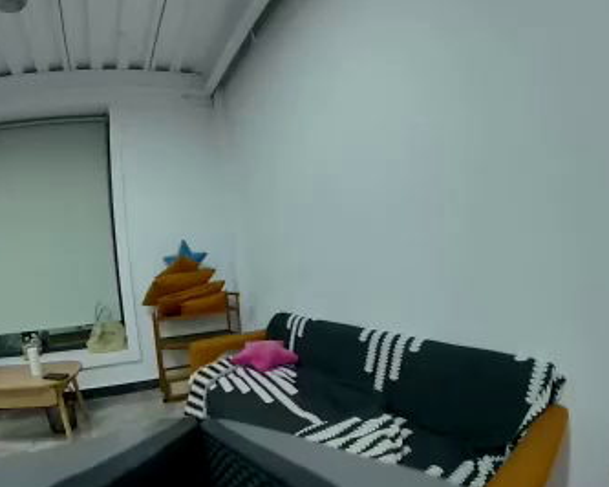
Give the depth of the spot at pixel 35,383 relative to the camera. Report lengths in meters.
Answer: 0.86 m.
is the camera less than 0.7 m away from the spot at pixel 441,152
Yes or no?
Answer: No.
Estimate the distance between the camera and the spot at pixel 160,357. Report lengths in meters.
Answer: 1.71 m.
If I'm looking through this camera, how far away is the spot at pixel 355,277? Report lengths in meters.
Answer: 1.38 m.
